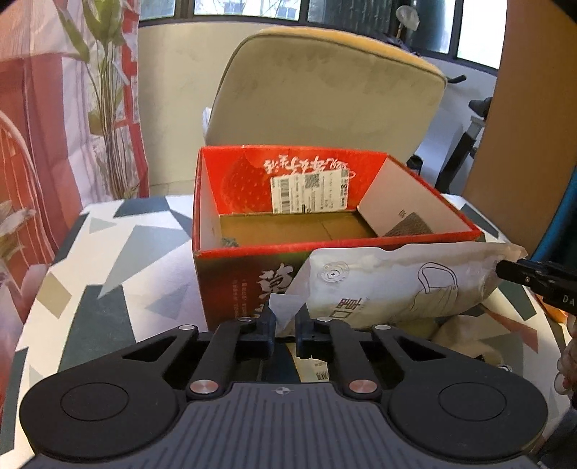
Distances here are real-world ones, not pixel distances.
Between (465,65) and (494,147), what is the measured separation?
100.0 cm

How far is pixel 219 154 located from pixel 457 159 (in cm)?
109.5

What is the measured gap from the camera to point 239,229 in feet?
1.325

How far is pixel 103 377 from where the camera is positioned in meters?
0.055

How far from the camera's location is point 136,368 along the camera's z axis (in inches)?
2.43

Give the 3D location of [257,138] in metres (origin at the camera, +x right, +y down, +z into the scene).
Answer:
(-0.046, -0.182, 0.442)

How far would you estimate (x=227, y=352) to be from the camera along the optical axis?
0.077m

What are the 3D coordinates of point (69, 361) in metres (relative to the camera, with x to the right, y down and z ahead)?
(-0.236, 0.129, 0.205)

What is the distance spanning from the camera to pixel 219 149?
1.158ft

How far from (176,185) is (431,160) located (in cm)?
148.2

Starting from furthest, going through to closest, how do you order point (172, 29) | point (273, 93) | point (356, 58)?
point (172, 29)
point (273, 93)
point (356, 58)

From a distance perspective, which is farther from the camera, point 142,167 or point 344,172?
point 142,167

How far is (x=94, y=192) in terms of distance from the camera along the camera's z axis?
0.473 metres

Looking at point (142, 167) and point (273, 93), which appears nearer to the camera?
point (273, 93)

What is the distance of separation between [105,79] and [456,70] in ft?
5.275

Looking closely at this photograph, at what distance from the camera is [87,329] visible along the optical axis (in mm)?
242

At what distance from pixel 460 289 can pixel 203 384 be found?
21.8 cm

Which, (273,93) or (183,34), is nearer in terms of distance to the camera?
(273,93)

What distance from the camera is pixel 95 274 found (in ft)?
1.013

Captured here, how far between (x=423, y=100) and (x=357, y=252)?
0.424 metres

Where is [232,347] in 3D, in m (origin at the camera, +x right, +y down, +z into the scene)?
(-0.016, 0.033, 0.080)

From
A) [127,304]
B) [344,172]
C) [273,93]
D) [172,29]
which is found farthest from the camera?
[172,29]

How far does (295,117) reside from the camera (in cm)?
40.9
